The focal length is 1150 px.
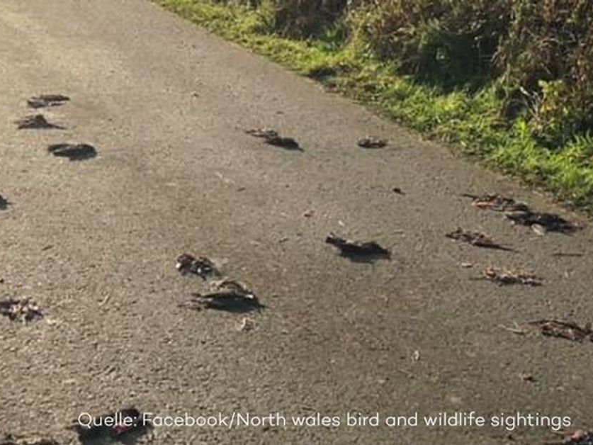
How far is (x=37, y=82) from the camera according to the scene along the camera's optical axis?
8356mm

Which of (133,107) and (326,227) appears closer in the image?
(326,227)

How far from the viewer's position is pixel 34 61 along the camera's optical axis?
9.09m

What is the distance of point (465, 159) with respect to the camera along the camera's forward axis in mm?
6952

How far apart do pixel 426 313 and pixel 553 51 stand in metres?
3.52

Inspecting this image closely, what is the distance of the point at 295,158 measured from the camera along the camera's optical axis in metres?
6.81

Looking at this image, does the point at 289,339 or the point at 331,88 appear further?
the point at 331,88

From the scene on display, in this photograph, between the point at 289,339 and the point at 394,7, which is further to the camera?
the point at 394,7

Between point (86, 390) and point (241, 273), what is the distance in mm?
1234

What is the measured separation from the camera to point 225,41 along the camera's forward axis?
10.3 metres

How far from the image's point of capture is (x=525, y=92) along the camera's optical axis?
25.1 ft

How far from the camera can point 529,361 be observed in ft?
14.3

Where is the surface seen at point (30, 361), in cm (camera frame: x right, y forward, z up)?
(-96, 415, -51)

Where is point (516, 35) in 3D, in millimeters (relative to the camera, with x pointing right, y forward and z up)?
(1518, 7988, 1291)

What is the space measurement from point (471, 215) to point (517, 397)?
77.7 inches

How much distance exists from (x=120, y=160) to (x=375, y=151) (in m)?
1.56

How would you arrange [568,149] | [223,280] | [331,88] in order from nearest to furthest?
[223,280], [568,149], [331,88]

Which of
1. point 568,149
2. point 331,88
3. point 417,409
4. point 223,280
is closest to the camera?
point 417,409

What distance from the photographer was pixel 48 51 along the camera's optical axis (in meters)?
9.52

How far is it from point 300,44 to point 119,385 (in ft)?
20.4

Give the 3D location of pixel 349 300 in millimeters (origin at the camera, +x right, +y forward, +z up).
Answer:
(223, 4827, -325)

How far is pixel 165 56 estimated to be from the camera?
9.58m

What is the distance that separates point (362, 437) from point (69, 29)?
7.62m
